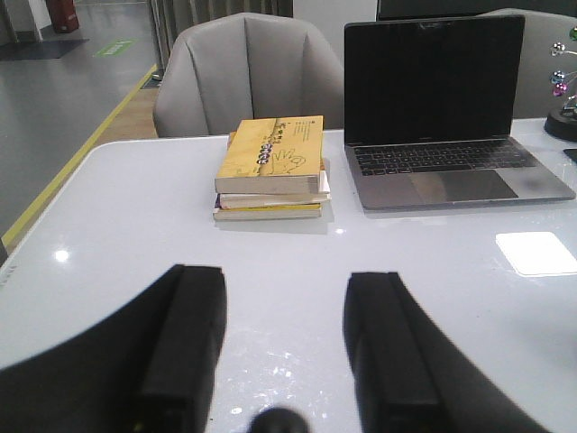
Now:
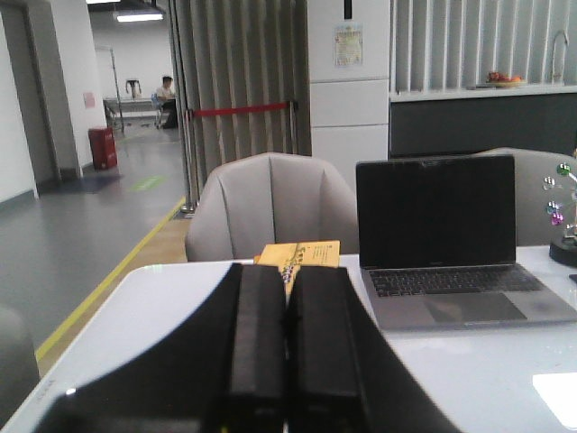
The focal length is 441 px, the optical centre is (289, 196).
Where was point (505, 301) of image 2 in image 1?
[496, 179]
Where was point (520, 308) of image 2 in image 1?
[511, 185]
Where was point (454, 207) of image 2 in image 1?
[452, 75]
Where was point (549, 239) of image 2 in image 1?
[547, 111]
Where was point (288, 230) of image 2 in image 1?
[266, 102]
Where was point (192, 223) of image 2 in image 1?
[159, 94]
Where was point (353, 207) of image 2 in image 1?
[339, 76]
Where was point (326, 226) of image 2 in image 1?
[309, 98]
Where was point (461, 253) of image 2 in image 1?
[452, 128]
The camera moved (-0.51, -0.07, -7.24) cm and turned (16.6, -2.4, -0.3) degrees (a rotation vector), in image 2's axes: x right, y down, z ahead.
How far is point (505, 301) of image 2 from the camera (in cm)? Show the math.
Match in image 1: (496, 179)
Lens distortion: small
Without the rotation = (496, 179) rotated by (-16.6, 2.4, 0.3) degrees = (526, 311)
Shift in x = 526 - 505 = 21 px
Pixels from centre = 526 - 289 = 237 px
Depth = (focal length * move right - pixels from centre * move ahead) / shift = (441 * (-0.51) - 237 * (-7.24)) / 21 = (-224.91 - (-1715.88)) / 21 = 1490.97 / 21 = 71.0 cm
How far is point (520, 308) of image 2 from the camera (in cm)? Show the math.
Match in image 1: (511, 185)
Lens distortion: small
Without the rotation = (511, 185) rotated by (-16.6, 2.4, 0.3) degrees = (543, 318)
Shift in x = 543 - 520 = 23 px
Pixels from centre = 543 - 289 = 254 px
Depth = (focal length * move right - pixels from centre * move ahead) / shift = (441 * (-0.51) - 254 * (-7.24)) / 23 = (-224.91 - (-1838.96)) / 23 = 1614.05 / 23 = 70.2 cm
